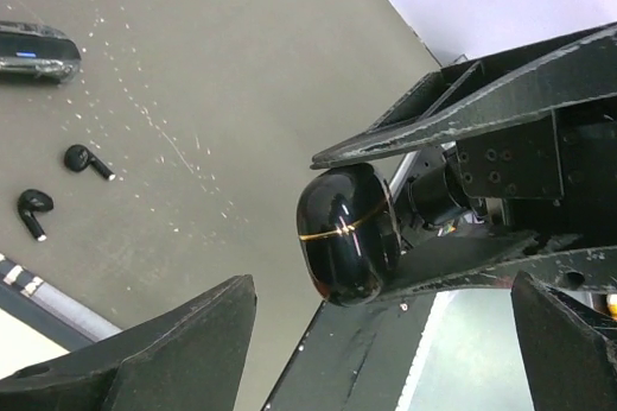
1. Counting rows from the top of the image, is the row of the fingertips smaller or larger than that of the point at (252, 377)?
Smaller
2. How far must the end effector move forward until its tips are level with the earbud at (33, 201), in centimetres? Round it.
11 centimetres
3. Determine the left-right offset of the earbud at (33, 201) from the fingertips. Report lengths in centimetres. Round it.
Left 21 centimetres
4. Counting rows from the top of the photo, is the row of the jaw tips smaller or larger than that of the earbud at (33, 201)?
Larger
